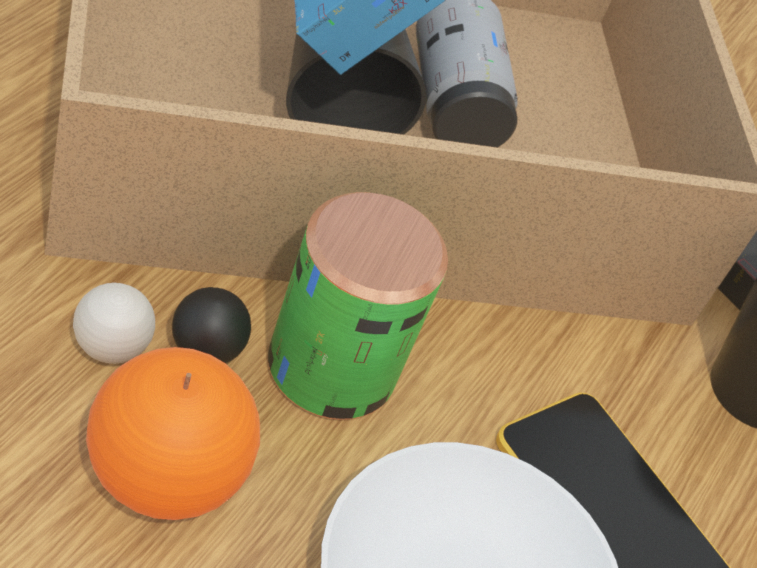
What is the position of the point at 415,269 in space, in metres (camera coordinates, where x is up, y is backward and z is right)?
(0.007, -0.678, 0.018)

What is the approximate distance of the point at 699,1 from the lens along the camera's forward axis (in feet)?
2.890

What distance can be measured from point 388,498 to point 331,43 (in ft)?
0.862

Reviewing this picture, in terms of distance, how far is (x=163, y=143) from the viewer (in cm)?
70.7

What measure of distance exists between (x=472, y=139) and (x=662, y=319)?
0.554 ft

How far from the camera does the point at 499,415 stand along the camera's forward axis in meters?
0.775

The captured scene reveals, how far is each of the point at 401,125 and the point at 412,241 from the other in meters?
0.198

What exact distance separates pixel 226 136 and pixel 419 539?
0.232 metres

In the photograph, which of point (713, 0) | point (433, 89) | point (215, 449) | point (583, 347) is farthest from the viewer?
point (713, 0)

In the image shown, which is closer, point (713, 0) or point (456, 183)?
point (456, 183)

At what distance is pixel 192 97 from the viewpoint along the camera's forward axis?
87.5cm

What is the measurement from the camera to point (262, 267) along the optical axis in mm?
788

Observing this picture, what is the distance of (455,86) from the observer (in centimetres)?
86.8

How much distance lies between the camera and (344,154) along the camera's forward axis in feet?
2.369

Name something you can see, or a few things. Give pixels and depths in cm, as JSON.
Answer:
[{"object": "can", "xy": [355, 304], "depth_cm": 66.7}]

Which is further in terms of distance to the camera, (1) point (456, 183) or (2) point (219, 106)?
(2) point (219, 106)

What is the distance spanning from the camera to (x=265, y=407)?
0.738 meters

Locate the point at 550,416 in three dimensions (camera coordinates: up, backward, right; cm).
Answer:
(-7.5, -77.3, 9.8)
